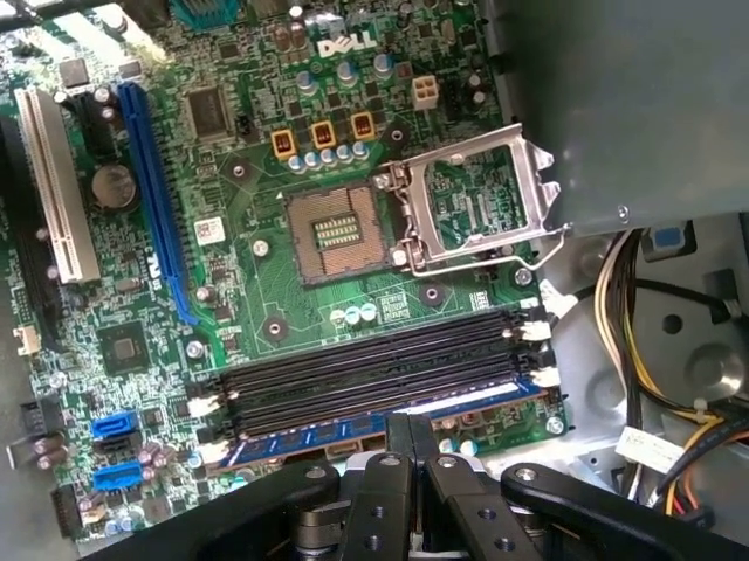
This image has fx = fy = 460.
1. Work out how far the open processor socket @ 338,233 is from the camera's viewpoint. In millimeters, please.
215 mm
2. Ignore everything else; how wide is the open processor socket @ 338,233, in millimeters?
40 mm
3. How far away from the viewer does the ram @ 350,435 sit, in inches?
7.5 in
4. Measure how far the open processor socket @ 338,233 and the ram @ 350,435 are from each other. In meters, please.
0.090 m
